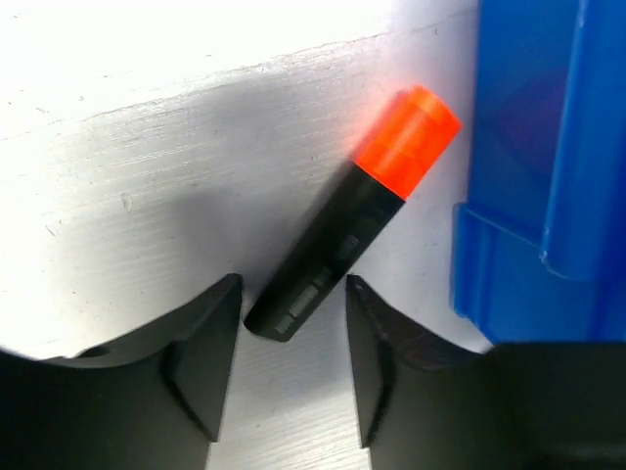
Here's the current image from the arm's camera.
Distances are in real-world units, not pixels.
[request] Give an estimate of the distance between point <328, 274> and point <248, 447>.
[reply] Around 10.7 cm.
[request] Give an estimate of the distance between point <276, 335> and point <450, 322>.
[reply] Around 8.3 cm.
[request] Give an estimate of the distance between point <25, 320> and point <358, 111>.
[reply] Around 14.5 cm.
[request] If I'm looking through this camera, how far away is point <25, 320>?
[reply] Its depth is about 14.2 cm.
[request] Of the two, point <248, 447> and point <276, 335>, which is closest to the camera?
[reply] Pretty sure it's point <276, 335>.
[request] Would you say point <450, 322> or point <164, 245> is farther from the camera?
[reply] I'd go with point <450, 322>.
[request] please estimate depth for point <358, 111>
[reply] Point <358, 111> sits about 13.4 cm away.
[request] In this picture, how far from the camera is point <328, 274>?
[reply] Maybe 14.0 cm.
